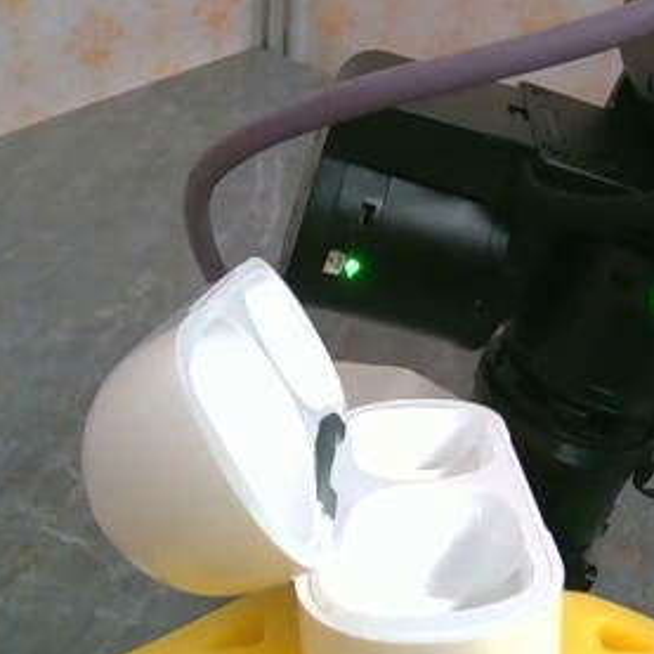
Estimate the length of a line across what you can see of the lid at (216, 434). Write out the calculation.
True span: about 2.1 cm
Edges: (144, 343), (319, 566)
Span in the image = sqrt((319 - 144)^2 + (566 - 343)^2) = 283 px
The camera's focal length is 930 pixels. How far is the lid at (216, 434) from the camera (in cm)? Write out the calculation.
Distance from the camera = focal length * true span / span in the image = 930 * 2.1 / 283 = 6.9 cm
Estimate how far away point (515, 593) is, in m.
0.070
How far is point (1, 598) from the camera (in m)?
0.373
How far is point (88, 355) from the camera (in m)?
0.499
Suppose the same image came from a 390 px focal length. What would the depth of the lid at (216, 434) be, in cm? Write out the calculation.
Distance from the camera = focal length * true span / span in the image = 390 * 2.1 / 283 = 2.9 cm
